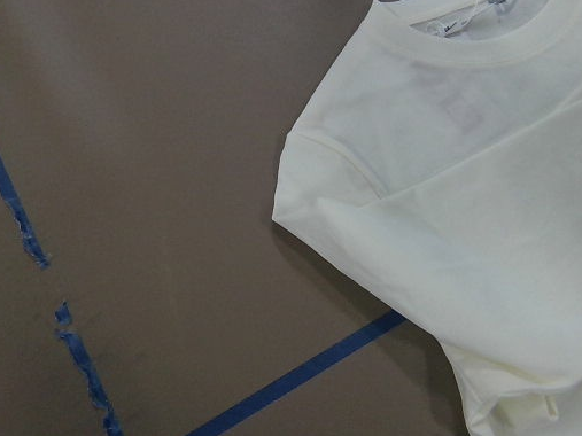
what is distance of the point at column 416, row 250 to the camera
344 mm.
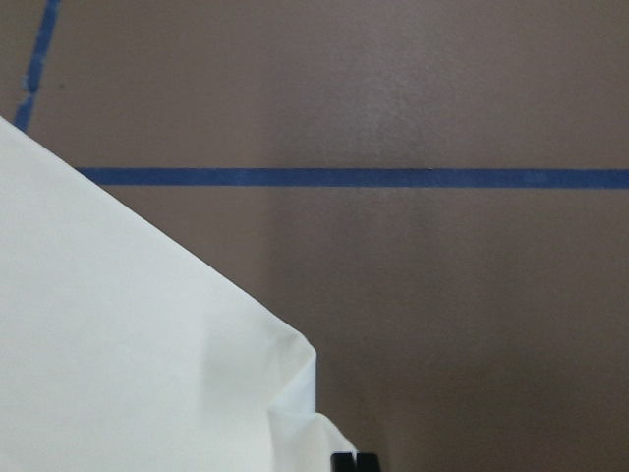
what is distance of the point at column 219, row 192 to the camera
236 mm.
